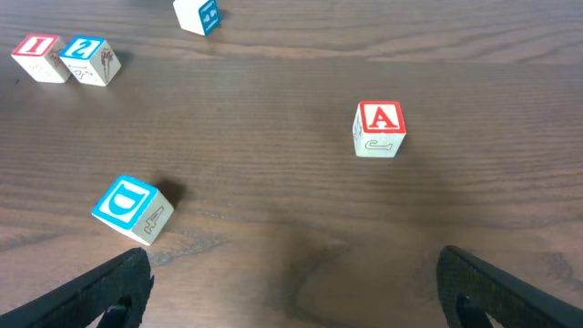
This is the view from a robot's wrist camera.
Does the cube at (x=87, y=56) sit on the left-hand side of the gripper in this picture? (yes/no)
Yes.
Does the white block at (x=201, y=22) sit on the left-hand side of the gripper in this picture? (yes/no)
Yes.
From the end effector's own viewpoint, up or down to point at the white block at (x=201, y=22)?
up
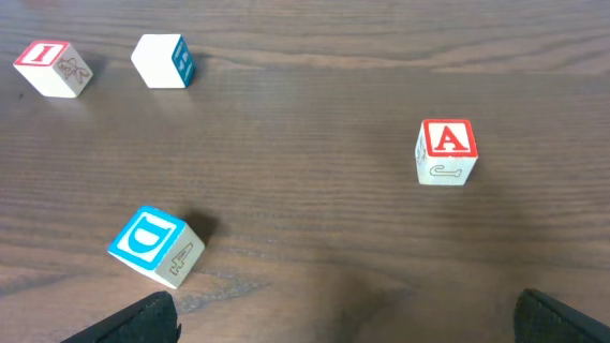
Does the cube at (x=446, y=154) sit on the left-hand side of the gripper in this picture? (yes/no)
No.
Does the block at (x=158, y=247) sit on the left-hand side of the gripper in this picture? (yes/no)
Yes.
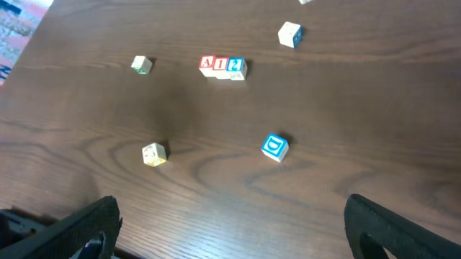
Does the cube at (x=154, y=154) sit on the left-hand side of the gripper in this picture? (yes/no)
Yes.
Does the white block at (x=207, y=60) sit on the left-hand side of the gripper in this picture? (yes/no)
Yes.
